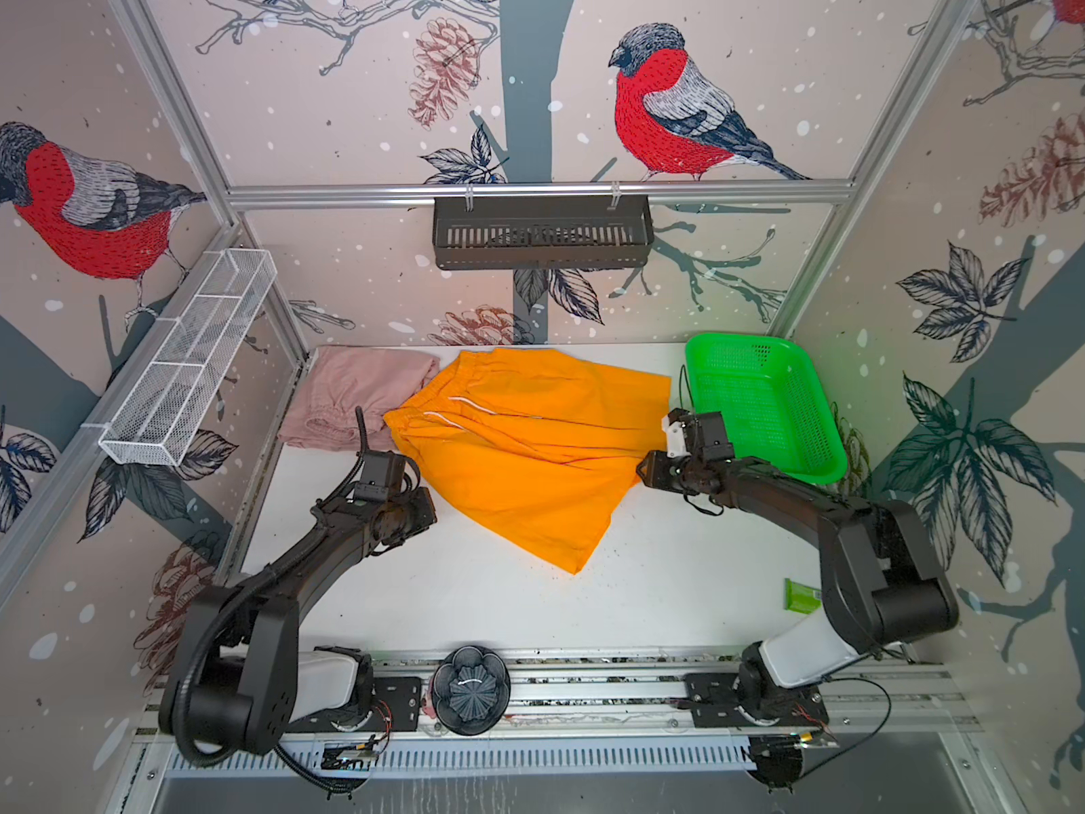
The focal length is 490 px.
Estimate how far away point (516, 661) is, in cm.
80.6
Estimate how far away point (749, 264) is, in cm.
109.3
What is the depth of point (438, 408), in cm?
108.7
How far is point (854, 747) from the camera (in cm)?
69.9
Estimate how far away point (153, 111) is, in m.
0.79
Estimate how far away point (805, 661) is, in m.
0.58
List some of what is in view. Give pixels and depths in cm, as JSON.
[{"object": "black hanging wire basket", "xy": [495, 233], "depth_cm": 107.6}, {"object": "black round fan", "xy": [470, 684], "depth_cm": 75.3}, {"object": "horizontal aluminium frame bar", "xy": [447, 195], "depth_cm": 91.6}]
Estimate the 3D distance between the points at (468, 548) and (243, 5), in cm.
93.6
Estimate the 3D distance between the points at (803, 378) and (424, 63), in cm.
95.9
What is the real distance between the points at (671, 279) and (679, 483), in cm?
52.0
